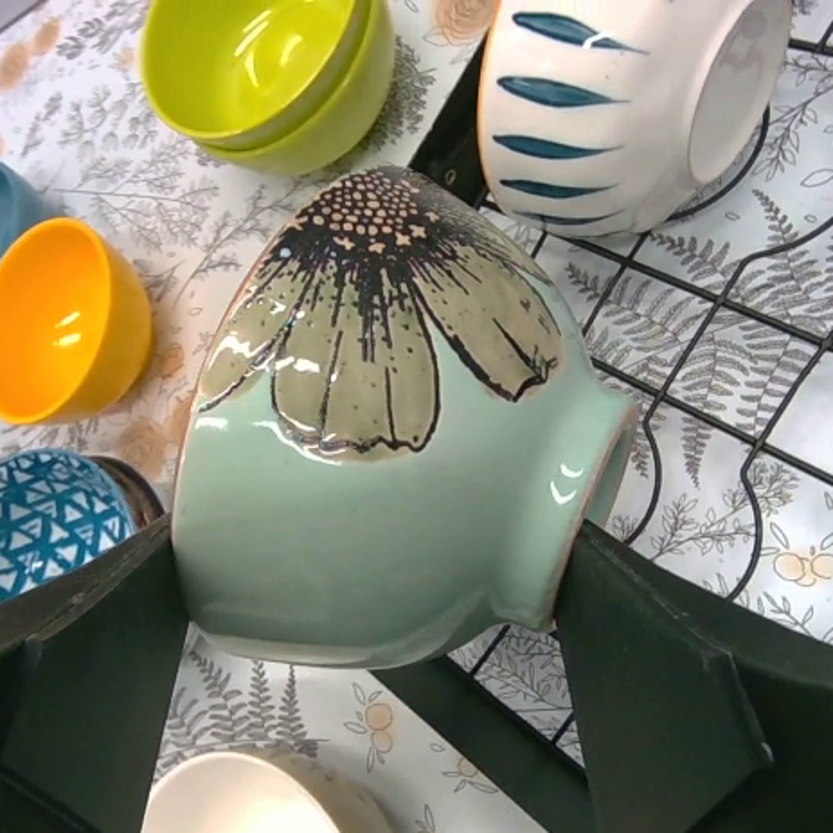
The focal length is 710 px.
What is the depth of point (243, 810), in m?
0.311
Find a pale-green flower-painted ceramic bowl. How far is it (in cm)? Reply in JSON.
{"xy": [405, 441], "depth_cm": 11.6}
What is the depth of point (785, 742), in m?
0.062
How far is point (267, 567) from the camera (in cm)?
12.0
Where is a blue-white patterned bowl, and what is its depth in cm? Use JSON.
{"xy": [618, 107], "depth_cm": 18.5}
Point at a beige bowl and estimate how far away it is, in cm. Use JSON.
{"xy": [261, 805], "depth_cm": 31.4}
